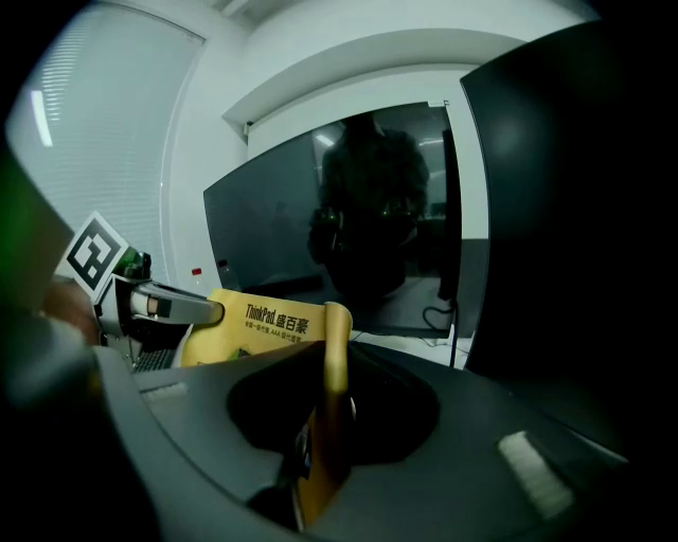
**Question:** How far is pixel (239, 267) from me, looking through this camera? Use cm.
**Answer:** 38.3

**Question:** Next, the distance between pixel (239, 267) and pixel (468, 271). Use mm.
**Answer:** 537

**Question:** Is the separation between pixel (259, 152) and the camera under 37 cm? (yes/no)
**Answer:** No

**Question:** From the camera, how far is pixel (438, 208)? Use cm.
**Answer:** 18.5

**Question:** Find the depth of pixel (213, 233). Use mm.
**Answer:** 398

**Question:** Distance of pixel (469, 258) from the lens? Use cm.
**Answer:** 27.2

